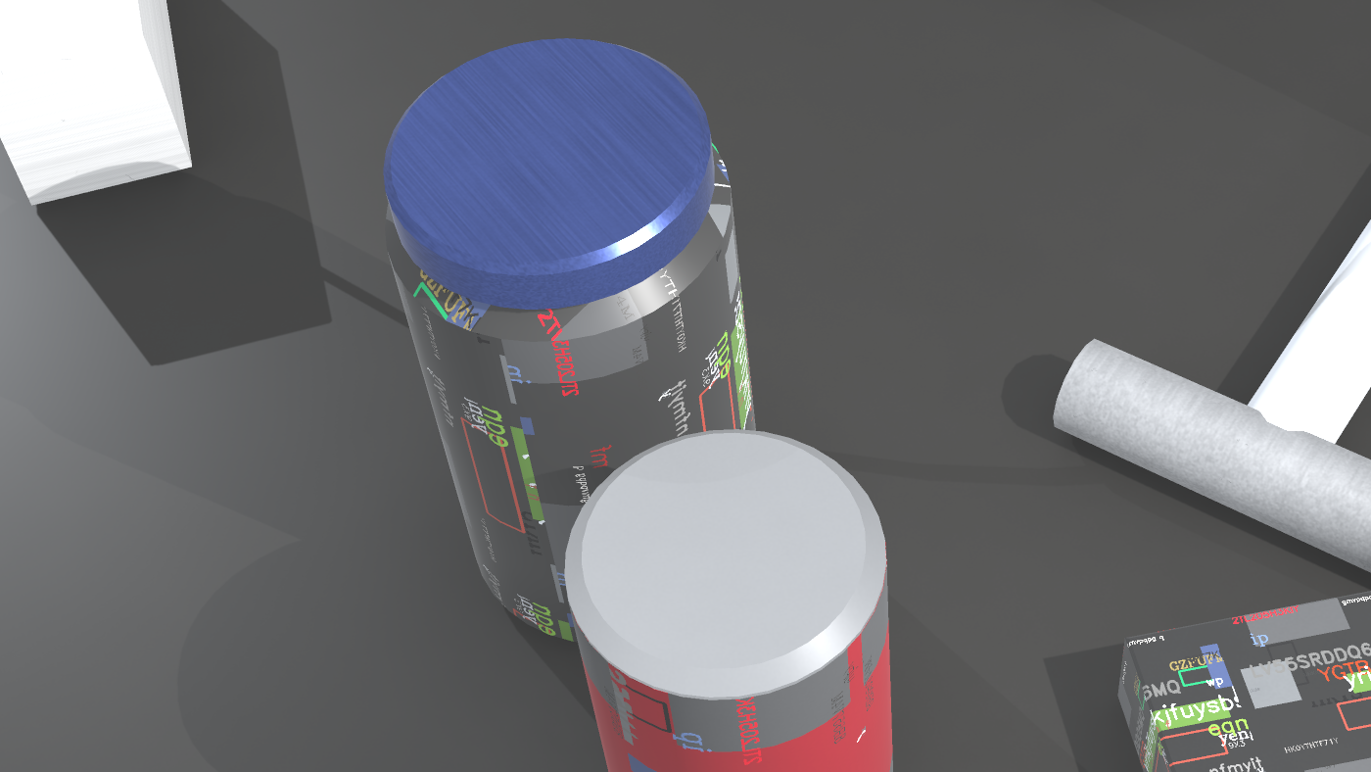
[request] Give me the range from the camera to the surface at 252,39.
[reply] Approx. 74.2cm.
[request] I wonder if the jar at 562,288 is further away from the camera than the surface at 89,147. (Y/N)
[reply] N.
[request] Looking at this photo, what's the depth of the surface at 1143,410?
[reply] Approx. 58.2cm.
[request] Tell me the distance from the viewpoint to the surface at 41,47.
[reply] Approx. 65.7cm.
